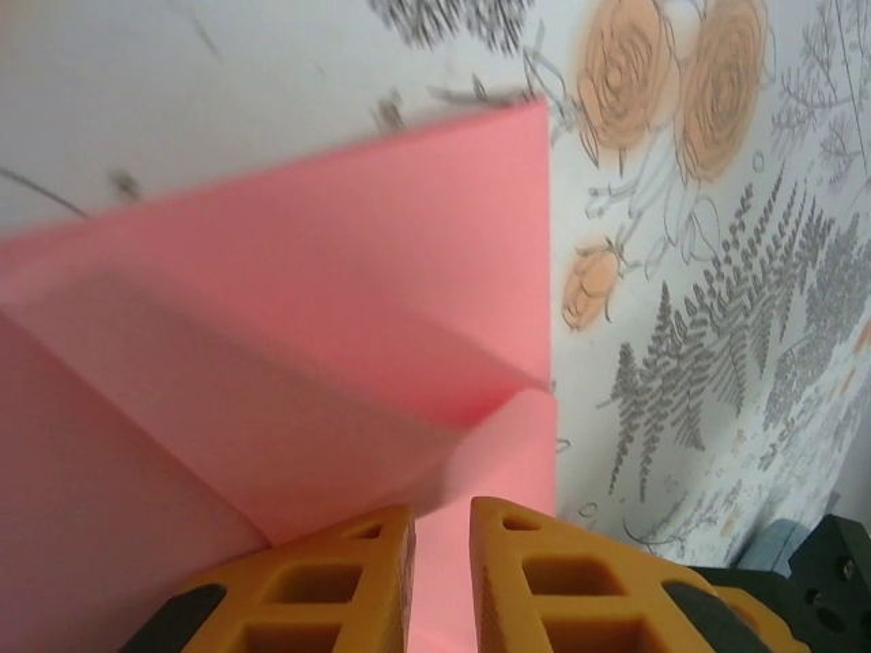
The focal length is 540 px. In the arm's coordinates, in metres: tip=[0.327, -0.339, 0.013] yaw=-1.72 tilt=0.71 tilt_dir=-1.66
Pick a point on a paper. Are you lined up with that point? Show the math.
Paper: pixel (297, 329)
Where the gripper would land if it went straight down: (426, 514)
Error right in the image ≈ -0.021 m
Error up in the image ≈ 0.042 m
Image right, in the arm's axes = (cos(yaw), sin(yaw)) = (cos(-1.72), sin(-1.72)) = (-0.149, -0.989)
Image up, in the arm's axes = (-sin(yaw), cos(yaw)) = (0.989, -0.149)
Move = error right × image right + error up × image up = -0.021 × (-0.149, -0.989) + 0.042 × (0.989, -0.149) = (0.045, 0.015) m
Target = tip + move = (0.327, -0.339) + (0.045, 0.015) = (0.372, -0.324) m
Length of the move = √(0.045² + 0.015²) = 0.047 m
Lined up (within 0.02 m)? 0.047 ≥ 0.02, so no
